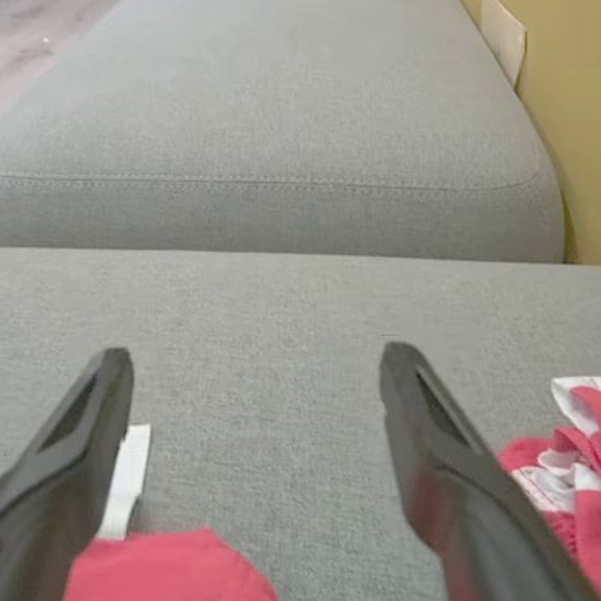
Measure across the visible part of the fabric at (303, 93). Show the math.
Actual size ≈ 49.8 cm
Opposite edges: (33, 86), (517, 99)
Apparent size = sqrt((517 - 33)^2 + (99 - 86)^2) = 484 px
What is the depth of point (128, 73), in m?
0.634
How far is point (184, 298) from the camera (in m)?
0.326
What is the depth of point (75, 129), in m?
0.565
